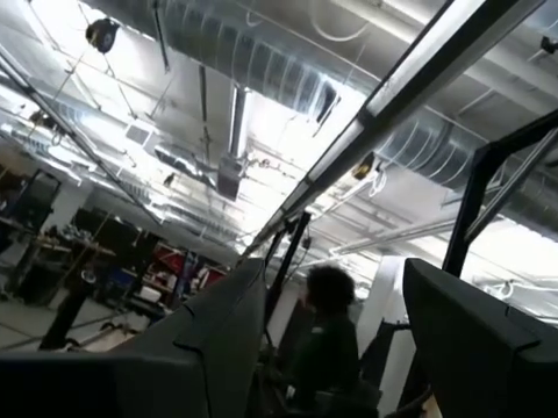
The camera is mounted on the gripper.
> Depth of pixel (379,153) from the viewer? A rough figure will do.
260 centimeters
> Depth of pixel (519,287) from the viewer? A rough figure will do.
393 centimeters
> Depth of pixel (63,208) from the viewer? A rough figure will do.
548 centimeters
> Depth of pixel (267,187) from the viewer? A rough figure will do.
487 centimeters
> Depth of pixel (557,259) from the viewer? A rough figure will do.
325 centimeters
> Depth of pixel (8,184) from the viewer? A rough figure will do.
520 centimeters
